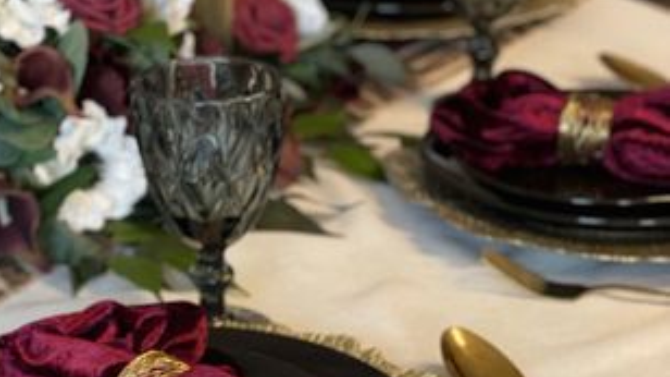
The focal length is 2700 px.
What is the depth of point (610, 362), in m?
1.680
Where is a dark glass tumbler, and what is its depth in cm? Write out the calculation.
Pixel: (209, 153)
Endpoints: (205, 59), (214, 317)
Size in the image = √((214 - 205)² + (317 - 59)²) = 258 px
Real size ≈ 15.6 cm
Distance from the camera = focal length · real size / size in the image = 2700 · 15.6 / 258 = 163.3 cm
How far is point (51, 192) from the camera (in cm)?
188.4
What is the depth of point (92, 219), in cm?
187.3
